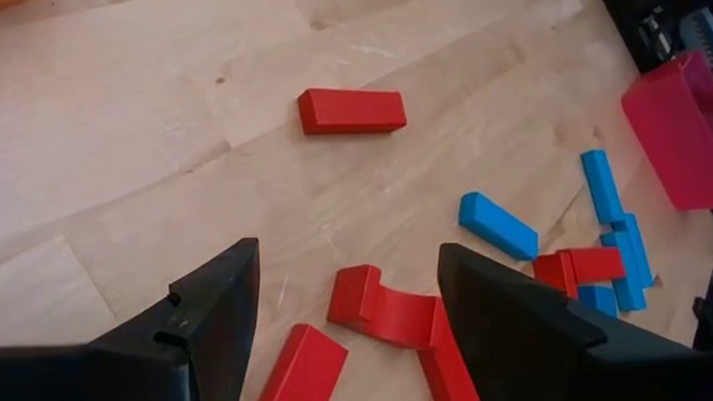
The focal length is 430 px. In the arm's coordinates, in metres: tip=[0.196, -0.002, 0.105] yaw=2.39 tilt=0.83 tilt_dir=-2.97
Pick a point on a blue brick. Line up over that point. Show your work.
Blue brick: at (626, 286)
Going straight down, the gripper lands at: (195, 288)
Offset right in the image ≈ 0.414 m
Offset up in the image ≈ 0.013 m
Image right, in the arm's axes = (cos(yaw), sin(yaw)) = (cos(2.39), sin(2.39)) = (-0.731, 0.683)
Image up, in the arm's axes = (-sin(yaw), cos(yaw)) = (-0.683, -0.731)
Move = offset right × image right + offset up × image up = 0.414 × (-0.731, 0.683) + 0.013 × (-0.683, -0.731) = (-0.312, 0.273) m
New position = tip + move = (0.196, -0.002) + (-0.312, 0.273) = (-0.116, 0.271) m
Distance to move = √((-0.312)² + 0.273²) = 0.415 m
Lined up before moving (within 0.02 m)? 0.415 ≥ 0.02, so no
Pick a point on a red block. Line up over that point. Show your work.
Red block: at (337, 110)
Going straight down, the gripper lands at: (195, 288)
Offset right in the image ≈ 0.076 m
Offset up in the image ≈ 0.109 m
Image right, in the arm's axes = (cos(yaw), sin(yaw)) = (cos(2.39), sin(2.39)) = (-0.731, 0.683)
Image up, in the arm's axes = (-sin(yaw), cos(yaw)) = (-0.683, -0.731)
Move = offset right × image right + offset up × image up = 0.076 × (-0.731, 0.683) + 0.109 × (-0.683, -0.731) = (-0.130, -0.028) m
New position = tip + move = (0.196, -0.002) + (-0.130, -0.028) = (0.066, -0.030) m
Distance to move = √((-0.130)² + (-0.028)²) = 0.133 m
Lined up before moving (within 0.02 m)? 0.133 ≥ 0.02, so no
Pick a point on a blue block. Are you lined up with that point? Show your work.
Blue block: at (485, 218)
Going straight down, the gripper lands at: (195, 288)
Offset right in the image ≈ 0.208 m
Offset up in the image ≈ 0.056 m
Image right, in the arm's axes = (cos(yaw), sin(yaw)) = (cos(2.39), sin(2.39)) = (-0.731, 0.683)
Image up, in the arm's axes = (-sin(yaw), cos(yaw)) = (-0.683, -0.731)
Move = offset right × image right + offset up × image up = 0.208 × (-0.731, 0.683) + 0.056 × (-0.683, -0.731) = (-0.190, 0.101) m
New position = tip + move = (0.196, -0.002) + (-0.190, 0.101) = (0.006, 0.099) m
Distance to move = √((-0.190)² + 0.101²) = 0.215 m
Lined up (within 0.02 m)? 0.215 ≥ 0.02, so no
